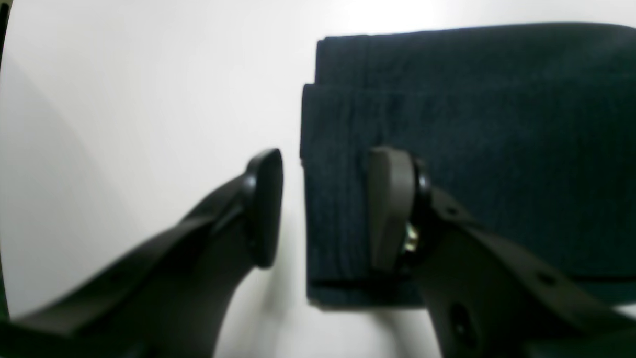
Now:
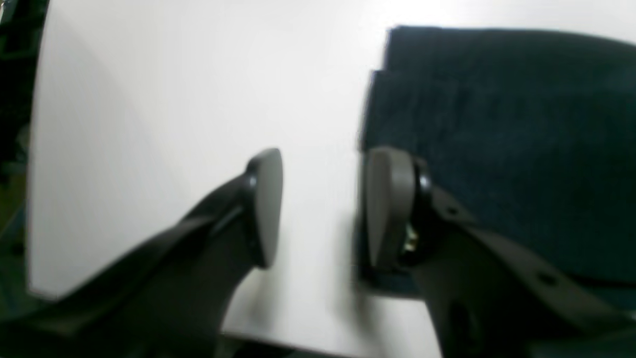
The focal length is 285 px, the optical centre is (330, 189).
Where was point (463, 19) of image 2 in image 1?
[388, 25]
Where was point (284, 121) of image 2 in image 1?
[228, 143]
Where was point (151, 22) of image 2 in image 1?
[92, 57]
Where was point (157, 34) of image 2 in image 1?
[99, 68]
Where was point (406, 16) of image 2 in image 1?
[334, 27]
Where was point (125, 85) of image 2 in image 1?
[74, 121]
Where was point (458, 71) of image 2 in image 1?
[389, 78]
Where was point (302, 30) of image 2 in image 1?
[236, 51]
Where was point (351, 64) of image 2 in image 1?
[286, 80]
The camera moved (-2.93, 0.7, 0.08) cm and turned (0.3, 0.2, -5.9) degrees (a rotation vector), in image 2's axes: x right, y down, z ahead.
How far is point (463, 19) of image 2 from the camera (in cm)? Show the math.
Same point in image 1: (388, 25)
Lens distortion: small
With the camera's turn undone = (388, 25) rotated by (-0.3, -0.2, 5.9) degrees = (403, 34)
Shift in x = 403 - 463 = -60 px
Pixels from centre = 403 - 330 = 73 px
Depth = (focal length · move right - pixels from centre · move ahead) / shift = (285 · (-2.93) - 73 · 0.08) / (-60) = (-835.05 - 5.84) / (-60) = -840.89 / (-60) = 14.0 cm
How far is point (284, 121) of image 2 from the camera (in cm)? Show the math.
Same point in image 1: (228, 143)
Lens distortion: small
With the camera's turn undone = (228, 143) rotated by (-0.3, -0.2, 5.9) degrees = (232, 134)
Shift in x = 232 - 284 = -52 px
Pixels from centre = 232 - 330 = -98 px
Depth = (focal length · move right - pixels from centre · move ahead) / shift = (285 · (-2.93) - (-98) · 0.08) / (-52) = (-835.05 - (-7.84)) / (-52) = -827.21 / (-52) = 15.9 cm
